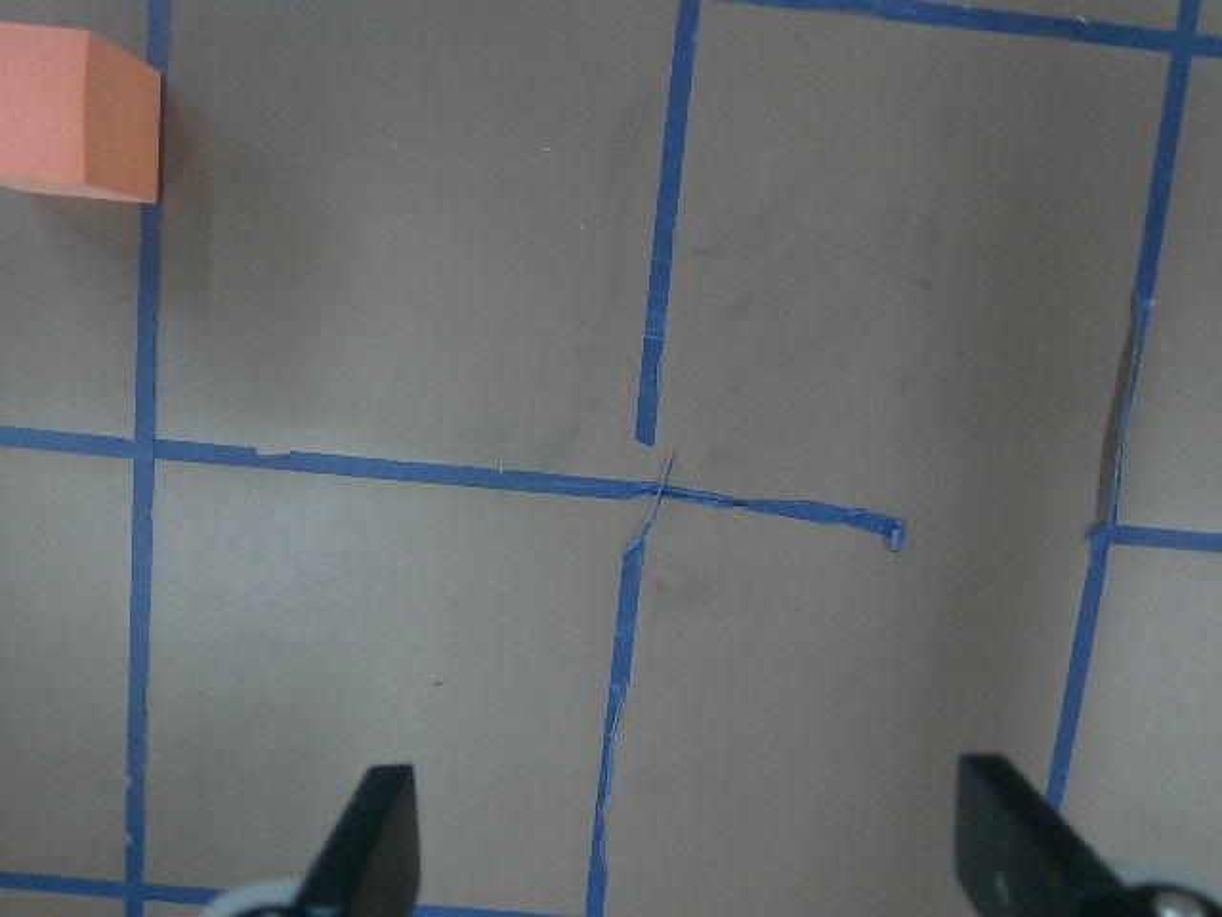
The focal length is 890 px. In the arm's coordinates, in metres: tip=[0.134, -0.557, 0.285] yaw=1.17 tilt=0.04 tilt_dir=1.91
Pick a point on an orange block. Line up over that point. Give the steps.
Orange block: at (79, 100)
Where the gripper would land: (626, 533)
Error right in the picture ≈ -0.219 m
Error up in the picture ≈ 0.194 m
Picture right, in the arm's axes = (cos(yaw), sin(yaw)) = (cos(1.17), sin(1.17)) = (0.390, 0.921)
Picture up, in the arm's axes = (-sin(yaw), cos(yaw)) = (-0.921, 0.390)
Move = error right × picture right + error up × picture up = -0.219 × (0.390, 0.921) + 0.194 × (-0.921, 0.390) = (-0.264, -0.126) m
New position = tip + move = (0.134, -0.557) + (-0.264, -0.126) = (-0.130, -0.683) m
Distance to move = √((-0.264)² + (-0.126)²) = 0.293 m
Lined up already (within 0.02 m)? 0.293 ≥ 0.02, so no
